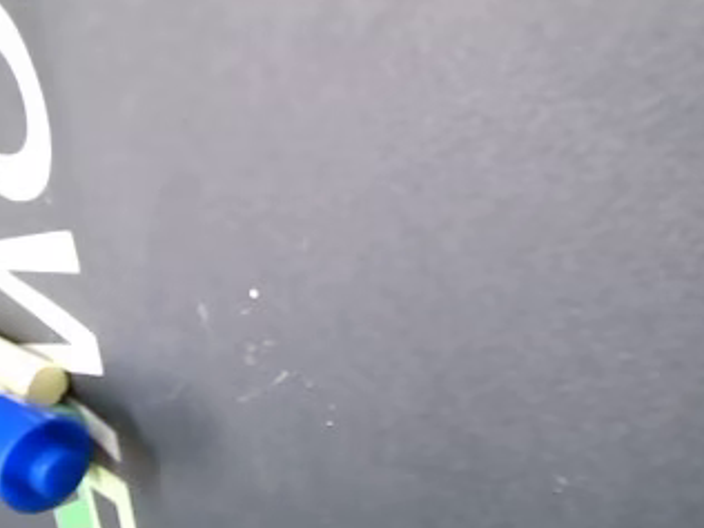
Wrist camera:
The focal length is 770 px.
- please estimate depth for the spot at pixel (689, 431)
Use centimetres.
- 7.6 centimetres.
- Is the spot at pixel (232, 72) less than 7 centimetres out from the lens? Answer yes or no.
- No.
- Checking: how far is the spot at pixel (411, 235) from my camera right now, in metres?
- 0.091 metres.
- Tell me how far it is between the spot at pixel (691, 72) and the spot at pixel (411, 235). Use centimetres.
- 3.6 centimetres.
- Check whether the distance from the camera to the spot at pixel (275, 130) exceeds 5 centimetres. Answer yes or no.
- Yes.
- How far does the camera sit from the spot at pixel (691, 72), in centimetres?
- 6.6 centimetres.
